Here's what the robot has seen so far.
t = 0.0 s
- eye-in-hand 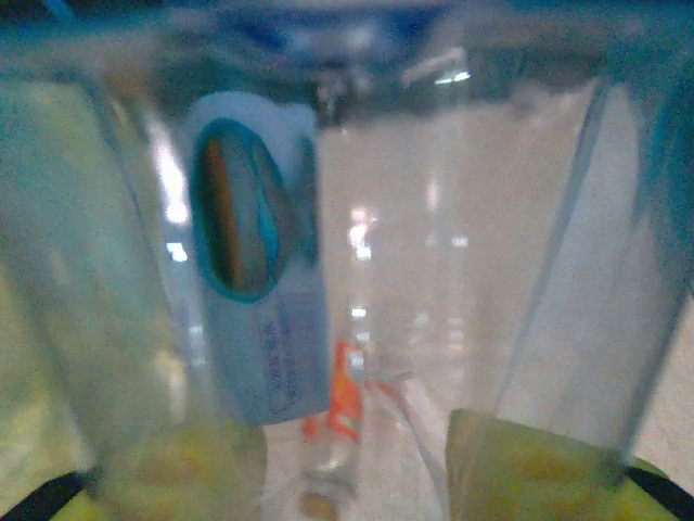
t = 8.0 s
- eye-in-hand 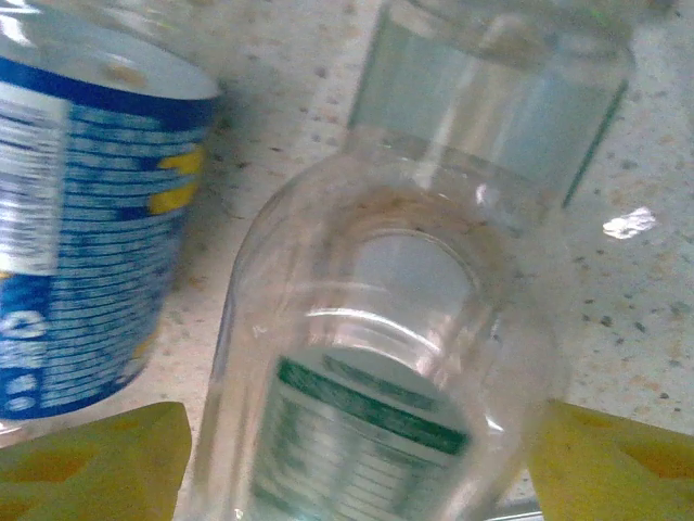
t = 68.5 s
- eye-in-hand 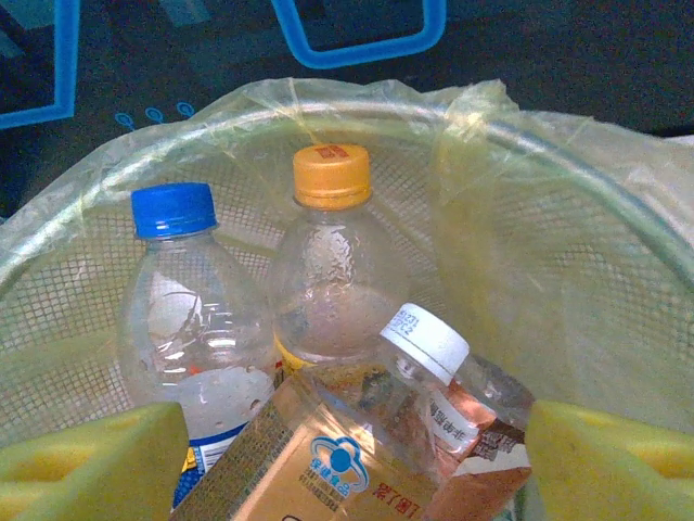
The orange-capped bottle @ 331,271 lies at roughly 17.8 cm from the camera.
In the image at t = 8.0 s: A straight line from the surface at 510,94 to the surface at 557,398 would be 8.2 cm long.
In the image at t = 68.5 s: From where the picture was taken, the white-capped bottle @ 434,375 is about 14.8 cm away.
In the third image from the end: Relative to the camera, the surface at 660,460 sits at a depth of 37.2 cm.
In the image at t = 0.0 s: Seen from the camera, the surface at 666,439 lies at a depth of 37.8 cm.
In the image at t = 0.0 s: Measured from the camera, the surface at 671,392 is 39.2 cm away.
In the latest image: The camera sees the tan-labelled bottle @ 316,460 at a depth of 12.2 cm.
